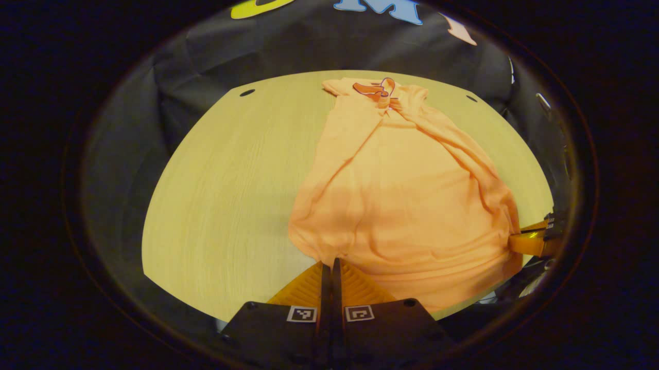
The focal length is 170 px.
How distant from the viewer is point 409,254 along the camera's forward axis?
13.9cm

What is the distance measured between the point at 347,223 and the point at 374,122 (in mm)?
187

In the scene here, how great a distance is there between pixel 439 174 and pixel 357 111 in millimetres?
182

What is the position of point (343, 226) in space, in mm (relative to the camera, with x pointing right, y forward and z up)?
(14, 165, -45)

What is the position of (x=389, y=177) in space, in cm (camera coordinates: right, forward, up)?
(7.4, 19.4, 1.6)

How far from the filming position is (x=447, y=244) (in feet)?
0.458

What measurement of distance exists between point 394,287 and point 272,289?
123 mm

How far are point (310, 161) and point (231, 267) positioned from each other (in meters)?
0.186

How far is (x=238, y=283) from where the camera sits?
13.4 cm

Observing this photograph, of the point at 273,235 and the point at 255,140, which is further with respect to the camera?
the point at 255,140

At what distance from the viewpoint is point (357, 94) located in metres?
0.295

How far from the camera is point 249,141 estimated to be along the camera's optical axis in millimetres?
259

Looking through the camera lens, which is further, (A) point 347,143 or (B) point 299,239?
(A) point 347,143

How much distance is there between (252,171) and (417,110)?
325 mm

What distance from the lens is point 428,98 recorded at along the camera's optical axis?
32.9 cm

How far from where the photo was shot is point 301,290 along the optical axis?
0.297 feet

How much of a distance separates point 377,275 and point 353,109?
0.290 metres

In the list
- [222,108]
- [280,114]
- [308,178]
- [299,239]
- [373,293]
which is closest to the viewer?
[373,293]

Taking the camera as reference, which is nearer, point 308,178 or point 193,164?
point 308,178

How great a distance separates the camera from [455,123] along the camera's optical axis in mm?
266

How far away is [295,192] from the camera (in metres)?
0.195

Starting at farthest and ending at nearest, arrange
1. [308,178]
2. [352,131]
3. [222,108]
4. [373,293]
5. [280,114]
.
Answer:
[222,108] → [280,114] → [352,131] → [308,178] → [373,293]

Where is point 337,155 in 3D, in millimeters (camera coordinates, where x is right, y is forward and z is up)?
(11, 211, 48)
